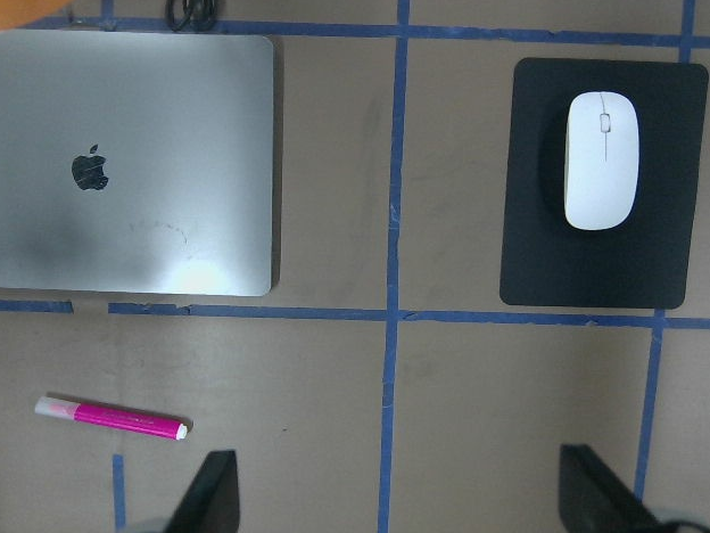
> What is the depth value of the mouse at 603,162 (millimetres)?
420 millimetres
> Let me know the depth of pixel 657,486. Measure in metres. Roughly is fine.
0.49 metres
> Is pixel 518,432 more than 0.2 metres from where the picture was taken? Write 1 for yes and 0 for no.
1
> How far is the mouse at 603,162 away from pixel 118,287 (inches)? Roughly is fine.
16 inches
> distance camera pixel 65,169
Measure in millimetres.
435 millimetres
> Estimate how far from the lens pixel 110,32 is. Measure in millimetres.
422 millimetres
